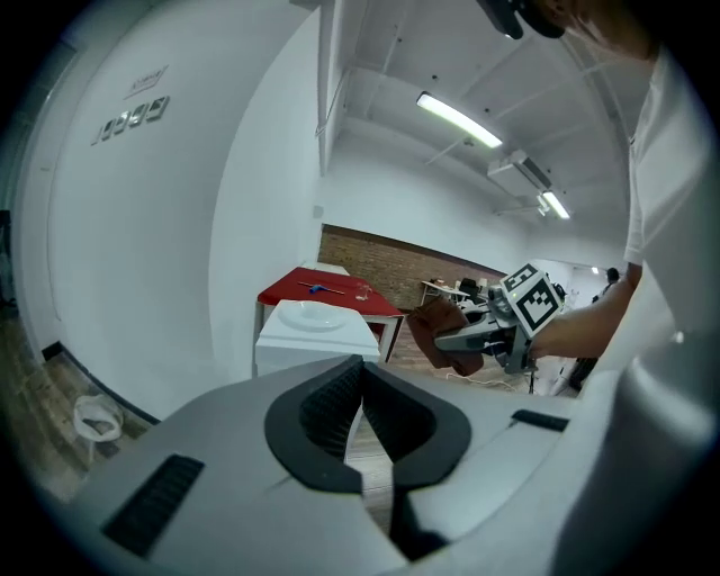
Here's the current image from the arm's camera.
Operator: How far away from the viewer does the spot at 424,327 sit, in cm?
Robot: 25 cm from the camera.
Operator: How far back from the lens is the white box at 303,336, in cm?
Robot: It's 35 cm away.
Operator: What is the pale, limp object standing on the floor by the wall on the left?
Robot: It is a trash bin with a whitish bag liner.
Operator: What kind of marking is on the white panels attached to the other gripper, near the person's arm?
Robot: Black-and-white square fiducial markers
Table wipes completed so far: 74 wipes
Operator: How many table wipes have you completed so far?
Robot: You have completed 74 wipes so far.
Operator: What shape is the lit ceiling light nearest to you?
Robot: A long, narrow bar
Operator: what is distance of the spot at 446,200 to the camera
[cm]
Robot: Approximately 298 cm.
